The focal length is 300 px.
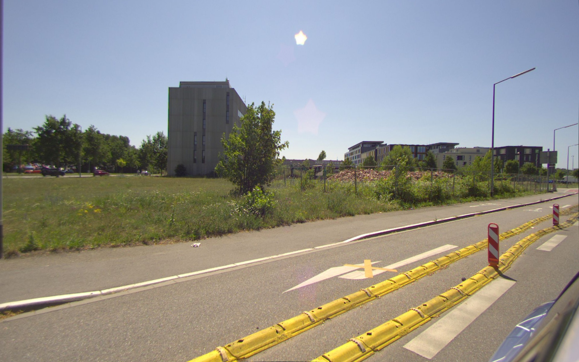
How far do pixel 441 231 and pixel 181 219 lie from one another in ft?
23.8

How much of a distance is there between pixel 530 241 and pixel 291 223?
231 inches

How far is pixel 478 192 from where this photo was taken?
20.9 m

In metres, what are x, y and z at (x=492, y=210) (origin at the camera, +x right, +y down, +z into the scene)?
(9.95, 1.52, 14.39)

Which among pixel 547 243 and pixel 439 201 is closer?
pixel 547 243

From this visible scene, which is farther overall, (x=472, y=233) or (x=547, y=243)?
(x=472, y=233)

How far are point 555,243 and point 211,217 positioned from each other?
8.47 m

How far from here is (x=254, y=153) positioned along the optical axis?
15363 mm

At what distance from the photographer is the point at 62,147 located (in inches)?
2057

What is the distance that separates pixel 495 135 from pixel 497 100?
250cm

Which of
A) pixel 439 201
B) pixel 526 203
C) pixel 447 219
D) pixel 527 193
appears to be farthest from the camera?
pixel 527 193

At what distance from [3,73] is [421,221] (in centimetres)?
1080

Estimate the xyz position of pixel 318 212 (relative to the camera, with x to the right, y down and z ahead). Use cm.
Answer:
(112, 113, 1012)

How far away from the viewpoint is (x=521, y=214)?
13.1 meters

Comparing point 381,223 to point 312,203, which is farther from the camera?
point 312,203

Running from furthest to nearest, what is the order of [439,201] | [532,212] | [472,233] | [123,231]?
[439,201]
[532,212]
[472,233]
[123,231]

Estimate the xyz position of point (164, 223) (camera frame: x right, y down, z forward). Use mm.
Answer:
(-3054, 1112, 7536)

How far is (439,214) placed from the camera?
12.0 meters

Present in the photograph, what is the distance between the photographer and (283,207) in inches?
405

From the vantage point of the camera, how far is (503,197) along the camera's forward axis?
23133 mm

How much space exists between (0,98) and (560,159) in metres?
48.5

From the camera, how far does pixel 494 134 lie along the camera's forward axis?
22173 mm

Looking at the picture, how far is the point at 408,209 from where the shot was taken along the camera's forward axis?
44.1 feet
